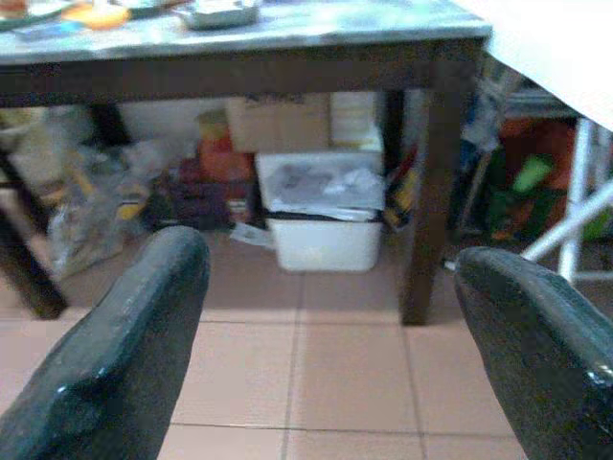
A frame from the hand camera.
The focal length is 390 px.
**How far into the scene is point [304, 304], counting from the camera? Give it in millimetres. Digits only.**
1087

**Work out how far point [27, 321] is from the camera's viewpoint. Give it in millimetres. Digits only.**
1086

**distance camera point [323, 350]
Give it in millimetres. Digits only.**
965

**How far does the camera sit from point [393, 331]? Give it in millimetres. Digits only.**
994

